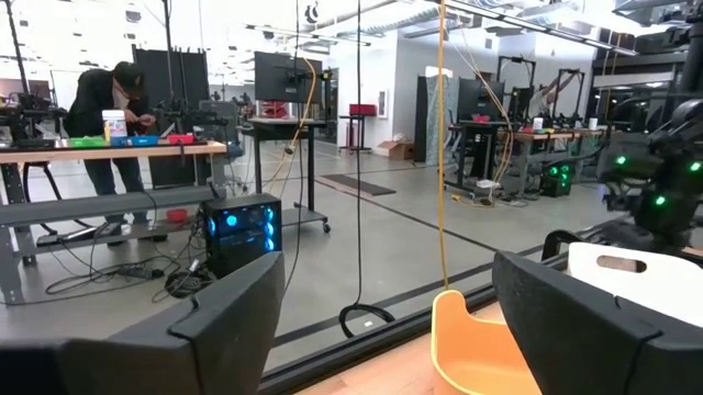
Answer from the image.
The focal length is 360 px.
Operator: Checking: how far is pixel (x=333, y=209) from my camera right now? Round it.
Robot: 11 feet
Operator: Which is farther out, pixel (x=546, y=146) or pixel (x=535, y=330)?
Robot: pixel (x=546, y=146)
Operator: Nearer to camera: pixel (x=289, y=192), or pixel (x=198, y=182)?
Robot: pixel (x=198, y=182)
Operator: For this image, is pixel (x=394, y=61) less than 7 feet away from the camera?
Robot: nope
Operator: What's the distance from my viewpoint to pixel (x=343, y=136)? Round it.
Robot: 17 feet
